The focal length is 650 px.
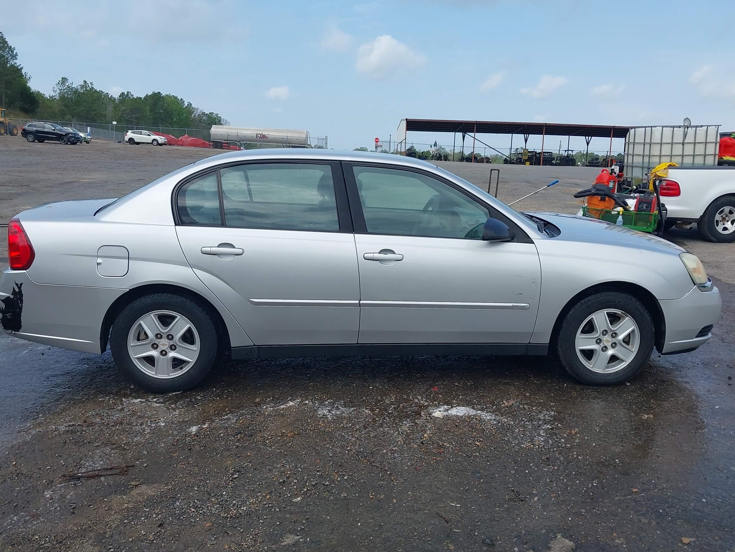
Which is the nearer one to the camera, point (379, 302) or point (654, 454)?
point (654, 454)

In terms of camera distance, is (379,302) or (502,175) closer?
(379,302)

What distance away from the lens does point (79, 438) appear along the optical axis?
3789mm

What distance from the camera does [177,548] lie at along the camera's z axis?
281 centimetres

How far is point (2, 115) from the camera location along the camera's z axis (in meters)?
77.7

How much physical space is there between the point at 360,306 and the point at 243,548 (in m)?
1.88

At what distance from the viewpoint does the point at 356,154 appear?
184 inches

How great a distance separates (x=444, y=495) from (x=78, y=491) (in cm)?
181

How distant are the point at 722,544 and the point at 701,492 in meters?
0.45

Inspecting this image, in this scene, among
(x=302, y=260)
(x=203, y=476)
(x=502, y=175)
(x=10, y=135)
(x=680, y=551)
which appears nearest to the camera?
(x=680, y=551)

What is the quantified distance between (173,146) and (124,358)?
58117 mm

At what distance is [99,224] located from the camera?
4.29m

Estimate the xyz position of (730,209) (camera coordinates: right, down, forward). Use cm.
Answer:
(608, -111, 1074)

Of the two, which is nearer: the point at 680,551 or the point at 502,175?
the point at 680,551

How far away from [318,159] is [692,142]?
921 centimetres

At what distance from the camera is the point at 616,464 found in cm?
357

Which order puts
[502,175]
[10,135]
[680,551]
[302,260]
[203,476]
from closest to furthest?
[680,551]
[203,476]
[302,260]
[502,175]
[10,135]

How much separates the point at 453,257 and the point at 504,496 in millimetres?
1690

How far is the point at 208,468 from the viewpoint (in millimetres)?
3468

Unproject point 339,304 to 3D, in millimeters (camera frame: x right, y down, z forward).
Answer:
(-187, 190, 4347)

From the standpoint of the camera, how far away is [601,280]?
4.45m

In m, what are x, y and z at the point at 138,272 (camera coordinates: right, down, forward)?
(-1.49, -0.03, 4.23)

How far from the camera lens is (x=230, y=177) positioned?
4460 mm
